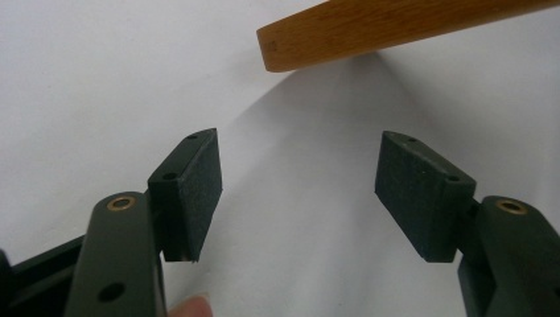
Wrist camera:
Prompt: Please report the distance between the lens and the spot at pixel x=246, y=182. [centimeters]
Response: approximately 13.9 centimeters

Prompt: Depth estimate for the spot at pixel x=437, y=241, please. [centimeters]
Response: approximately 7.3 centimeters

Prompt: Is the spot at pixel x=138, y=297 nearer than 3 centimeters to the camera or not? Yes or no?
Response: no

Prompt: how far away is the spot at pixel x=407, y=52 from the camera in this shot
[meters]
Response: approximately 0.218 meters

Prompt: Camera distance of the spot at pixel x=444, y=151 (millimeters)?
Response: approximately 178 millimeters

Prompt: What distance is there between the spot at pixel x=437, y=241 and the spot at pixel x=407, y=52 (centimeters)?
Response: approximately 18.7 centimeters

